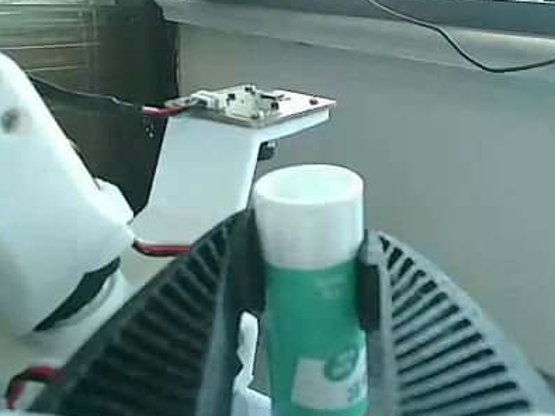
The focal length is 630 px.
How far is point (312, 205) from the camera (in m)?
0.112
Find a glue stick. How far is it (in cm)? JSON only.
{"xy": [307, 207], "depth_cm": 11.2}
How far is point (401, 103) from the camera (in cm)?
56.1
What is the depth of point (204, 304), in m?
0.101
